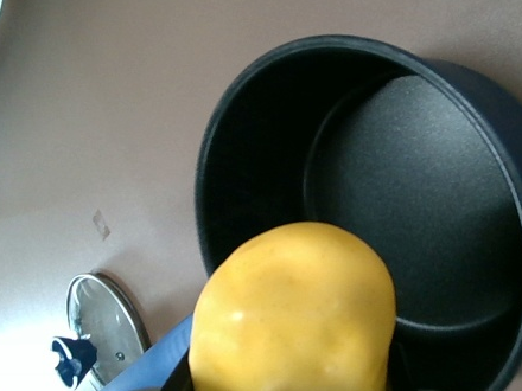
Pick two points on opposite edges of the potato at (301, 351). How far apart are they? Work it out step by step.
True span: about 5.7 cm
Edge pixels: (189, 351), (388, 351)
Span in the image = 388 - 189 = 199 px
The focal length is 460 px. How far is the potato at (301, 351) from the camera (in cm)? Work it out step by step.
Depth = focal length * true span / span in the image = 460 * 5.7 / 199 = 13.2 cm
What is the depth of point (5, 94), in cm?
60.0
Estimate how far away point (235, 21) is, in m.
0.322
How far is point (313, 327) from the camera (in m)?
0.121
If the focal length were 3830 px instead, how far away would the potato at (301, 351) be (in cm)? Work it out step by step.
Depth = focal length * true span / span in the image = 3830 * 5.7 / 199 = 109.7 cm
